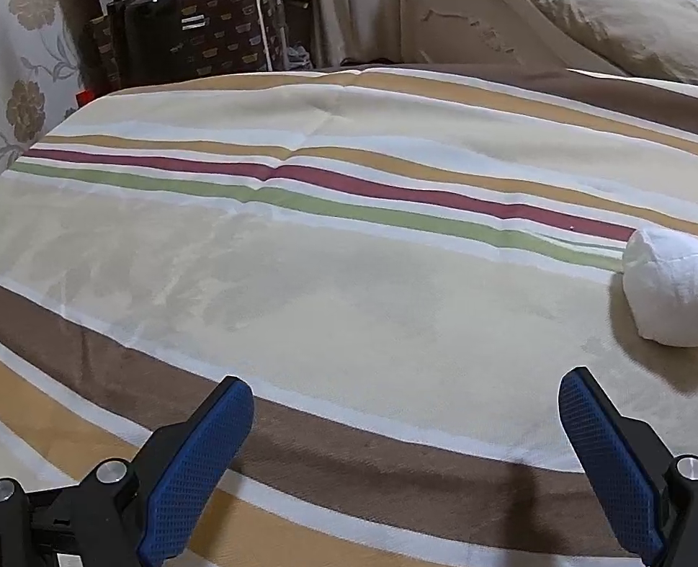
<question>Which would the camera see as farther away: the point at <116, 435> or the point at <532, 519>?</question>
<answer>point at <116, 435></answer>
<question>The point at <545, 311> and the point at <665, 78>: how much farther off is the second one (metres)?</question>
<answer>0.175</answer>
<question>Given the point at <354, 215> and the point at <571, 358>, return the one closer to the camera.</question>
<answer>point at <571, 358></answer>
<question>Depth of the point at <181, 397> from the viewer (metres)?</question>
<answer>0.151</answer>
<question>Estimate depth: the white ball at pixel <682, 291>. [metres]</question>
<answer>0.123</answer>
